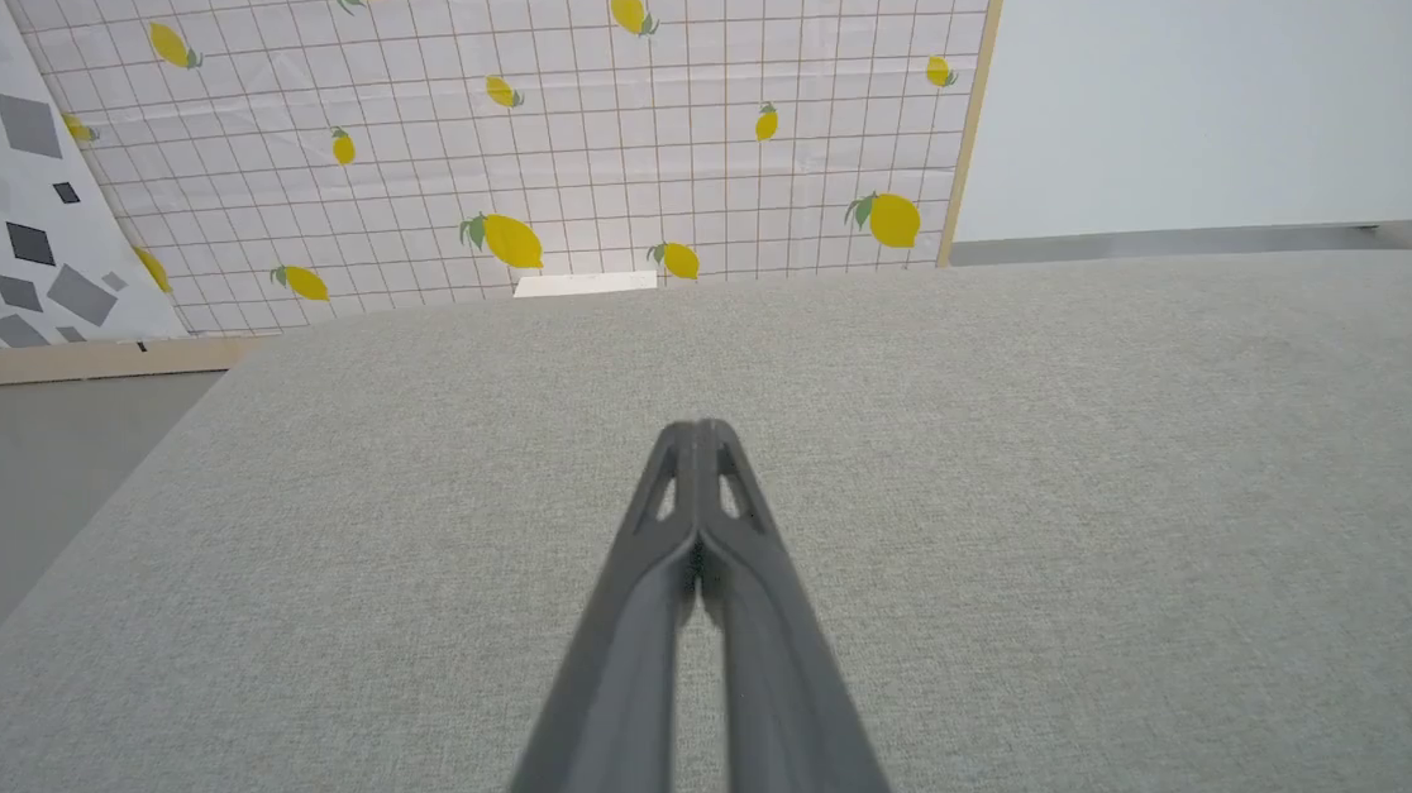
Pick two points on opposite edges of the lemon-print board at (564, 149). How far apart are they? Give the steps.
Physical size ~ 124.9 cm
Edge pixels: (80, 149), (963, 149)
Size in pixels = 963 - 80 = 883 px
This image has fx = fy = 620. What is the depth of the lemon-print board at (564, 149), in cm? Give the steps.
Distance = focal length * physical size / size in pixels = 620 * 124.9 / 883 = 87.7 cm
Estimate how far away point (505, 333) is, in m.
0.423
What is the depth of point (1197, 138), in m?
1.075
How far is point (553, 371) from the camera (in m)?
0.372
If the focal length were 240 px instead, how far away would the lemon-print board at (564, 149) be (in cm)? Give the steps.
Distance = focal length * physical size / size in pixels = 240 * 124.9 / 883 = 33.9 cm
